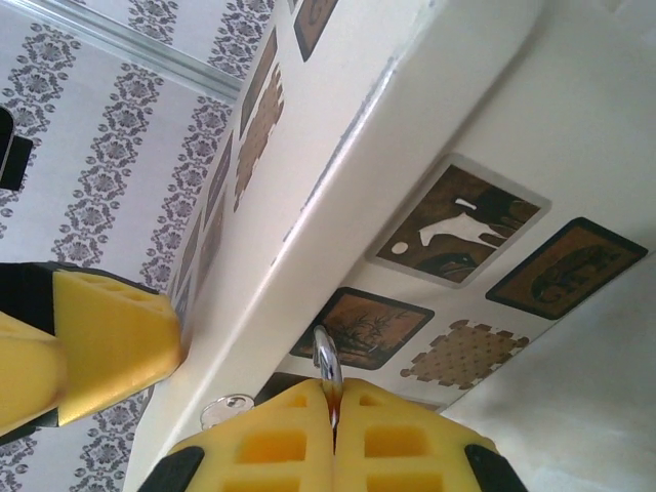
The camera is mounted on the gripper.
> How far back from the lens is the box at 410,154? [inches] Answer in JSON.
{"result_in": 2.6}
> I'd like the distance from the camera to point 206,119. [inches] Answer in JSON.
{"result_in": 29.6}
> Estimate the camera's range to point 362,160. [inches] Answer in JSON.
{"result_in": 2.6}
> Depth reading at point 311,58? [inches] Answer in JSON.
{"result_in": 3.7}
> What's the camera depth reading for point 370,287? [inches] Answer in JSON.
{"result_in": 3.6}
